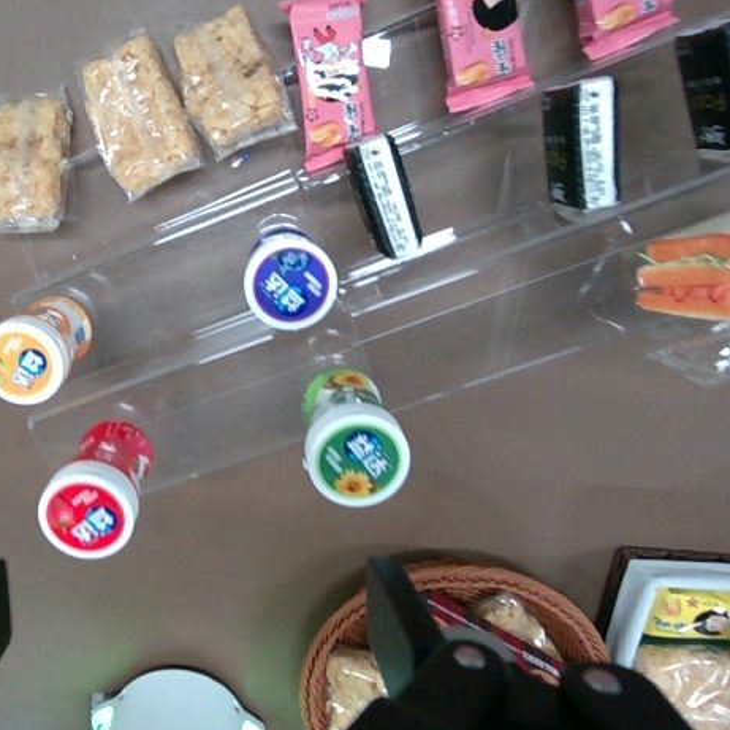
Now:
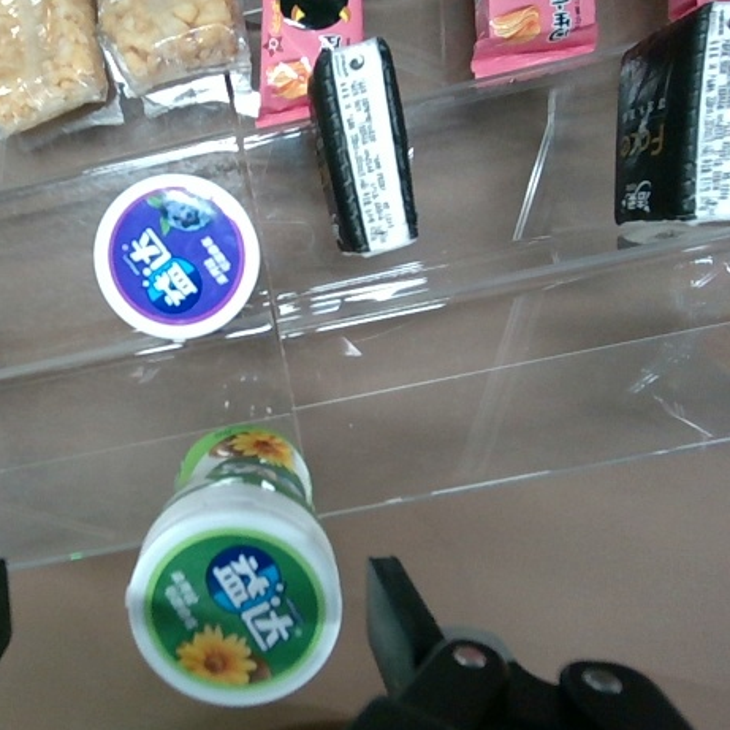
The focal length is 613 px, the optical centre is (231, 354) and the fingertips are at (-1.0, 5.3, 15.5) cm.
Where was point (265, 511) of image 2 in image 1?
[365, 413]
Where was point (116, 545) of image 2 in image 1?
[274, 445]
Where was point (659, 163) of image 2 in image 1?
[565, 175]
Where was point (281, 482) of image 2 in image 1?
[366, 397]
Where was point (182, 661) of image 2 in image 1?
[337, 488]
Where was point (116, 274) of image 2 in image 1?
[258, 299]
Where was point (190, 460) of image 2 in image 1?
[311, 392]
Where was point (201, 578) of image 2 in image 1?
[342, 448]
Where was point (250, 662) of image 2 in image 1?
[369, 484]
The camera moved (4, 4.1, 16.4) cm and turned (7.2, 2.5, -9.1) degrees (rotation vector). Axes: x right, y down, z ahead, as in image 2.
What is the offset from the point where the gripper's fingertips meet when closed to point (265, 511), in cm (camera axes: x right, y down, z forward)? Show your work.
Match in image 1: (365, 413)
Lens distortion: small
Without the rotation = (365, 413) rotated by (-7.2, -2.5, 9.1) degrees = (323, 510)
Parallax in x = 323 - 265 = 58 px
Pixels from centre = 323 - 231 = 92 px
Depth = (focal length * move right - pixels from centre * move ahead) / parallax = (613 * 4 - 92 * 16.4) / 58 = (2452 - 1508.8) / 58 = 943.2 / 58 = 16.3 cm
Right of the camera = (x - centre x) * depth / focal length = (265 - 231) * 16.3 / 613 = 0.9 cm
Down from the camera = (y - centre y) * depth / focal length = (511 - 354) * 16.3 / 613 = 4.2 cm
Offset = (right, down, depth) - fingertips = (0.9, 4.2, 16.3) - (-1.0, 5.3, 15.5) = (1.9, -1.1, 0.8) cm
Between the fingers? maybe
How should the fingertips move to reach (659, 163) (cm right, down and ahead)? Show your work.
Match in image 1: (565, 175)
Lens distortion: small
Without the rotation = (565, 175) rotated by (-7.2, -2.5, 9.1) degrees = (541, 309)
Parallax in y = 309 - 163 = 146 px
Pixels from centre = 309 - 354 = -45 px
Depth = (focal length * move down - pixels from centre * move ahead) / parallax = (613 * 4.1 - (-45) * 16.4) / 146 = (2513.3 - (-738)) / 146 = 3251.3 / 146 = 22.3 cm
Right of the camera ~ 15.8 cm
Down from the camera ~ -7.0 cm
Offset = (right, down, depth) - fingertips = (15.8, -7.0, 22.3) - (-1.0, 5.3, 15.5) = (16.8, -12.3, 6.8) cm
Between the fingers? no
